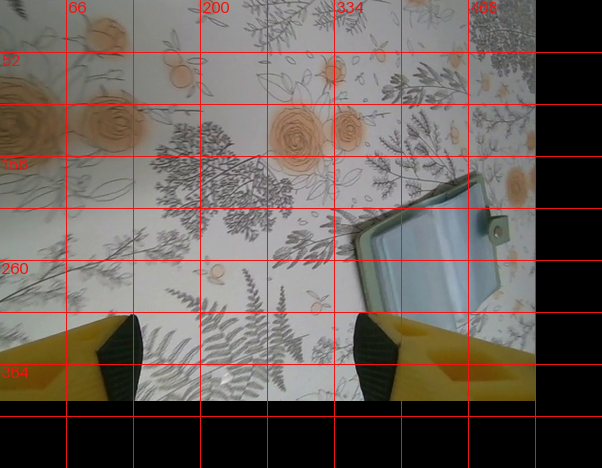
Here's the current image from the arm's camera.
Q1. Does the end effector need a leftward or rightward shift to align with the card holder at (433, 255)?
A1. right

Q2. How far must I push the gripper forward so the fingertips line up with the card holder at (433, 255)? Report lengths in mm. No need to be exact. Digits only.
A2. 149

